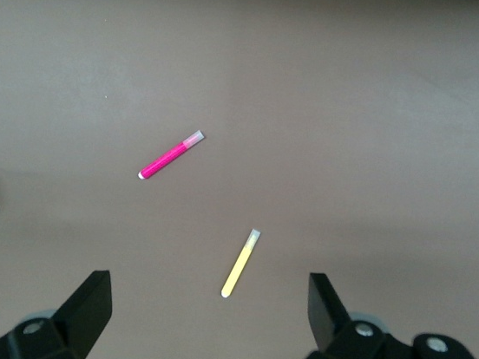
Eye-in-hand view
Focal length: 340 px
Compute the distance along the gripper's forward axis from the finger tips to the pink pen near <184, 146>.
Estimated 0.432 m.
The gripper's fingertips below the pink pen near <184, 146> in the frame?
Yes.
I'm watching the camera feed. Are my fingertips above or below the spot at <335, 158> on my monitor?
In the picture, the fingertips are below the spot at <335, 158>.
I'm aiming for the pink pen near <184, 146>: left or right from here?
Left!
